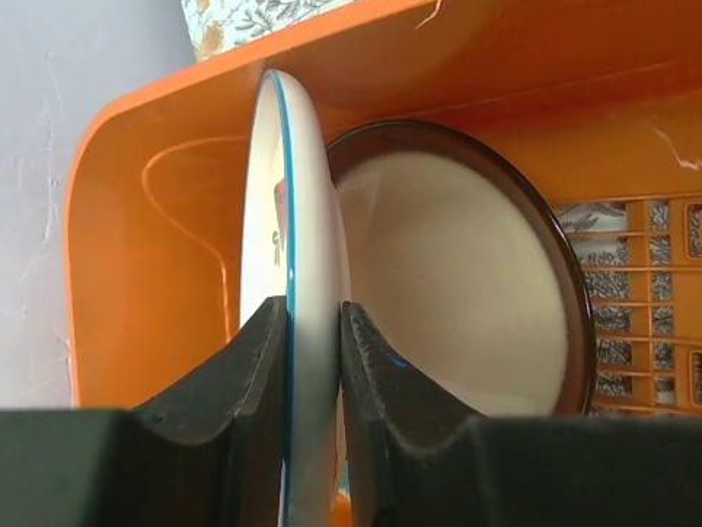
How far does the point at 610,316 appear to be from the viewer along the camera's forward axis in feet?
0.90

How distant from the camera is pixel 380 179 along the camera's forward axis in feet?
0.88

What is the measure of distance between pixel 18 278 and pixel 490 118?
32.2cm

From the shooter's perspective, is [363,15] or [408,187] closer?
[363,15]

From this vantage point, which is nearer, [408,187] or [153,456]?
[153,456]

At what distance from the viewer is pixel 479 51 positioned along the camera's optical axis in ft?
0.63

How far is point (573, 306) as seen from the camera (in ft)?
0.76

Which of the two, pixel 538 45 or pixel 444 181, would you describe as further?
pixel 444 181

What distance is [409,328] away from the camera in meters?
0.27

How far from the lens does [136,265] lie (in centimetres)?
34.2

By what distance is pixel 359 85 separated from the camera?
227 millimetres

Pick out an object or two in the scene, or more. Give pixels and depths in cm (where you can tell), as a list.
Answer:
- bin (158, 255): 35.3 cm
- maroon-rimmed cream plate (447, 284)

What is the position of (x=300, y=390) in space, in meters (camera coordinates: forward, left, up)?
(0.123, 0.011, -0.027)

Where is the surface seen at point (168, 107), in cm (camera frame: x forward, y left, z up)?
(25.6, 8.4, 7.2)

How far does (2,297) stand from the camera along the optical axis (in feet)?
1.21

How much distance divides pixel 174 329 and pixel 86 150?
12.8cm

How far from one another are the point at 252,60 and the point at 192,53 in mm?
392

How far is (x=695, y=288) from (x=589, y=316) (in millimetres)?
58
